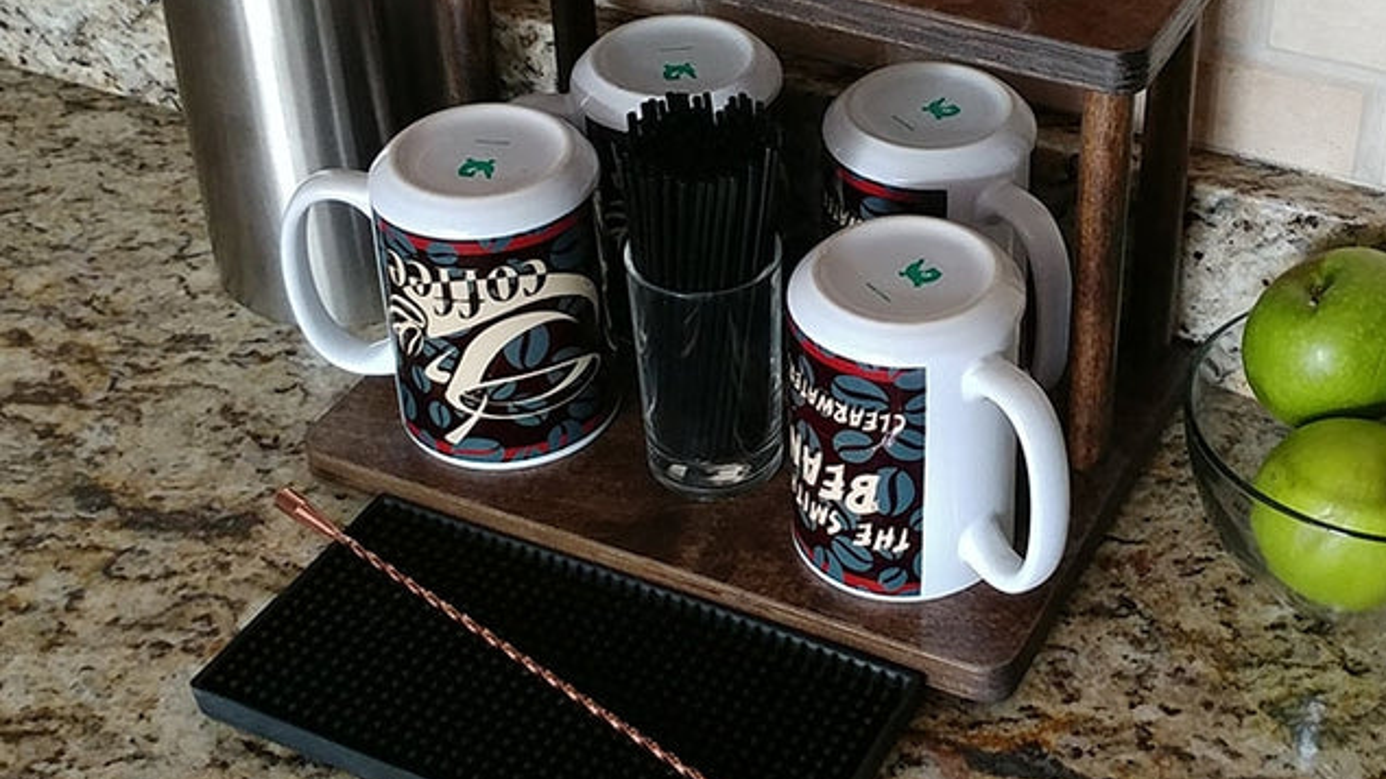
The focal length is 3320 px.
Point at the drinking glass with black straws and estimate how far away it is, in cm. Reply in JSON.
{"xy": [708, 291], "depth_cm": 126.5}
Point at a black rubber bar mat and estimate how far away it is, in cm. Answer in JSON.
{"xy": [540, 740], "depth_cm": 122.5}
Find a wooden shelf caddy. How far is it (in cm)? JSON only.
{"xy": [911, 16], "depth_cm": 124.5}
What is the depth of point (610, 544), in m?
1.31
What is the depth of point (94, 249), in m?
1.51
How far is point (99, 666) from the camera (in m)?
1.27
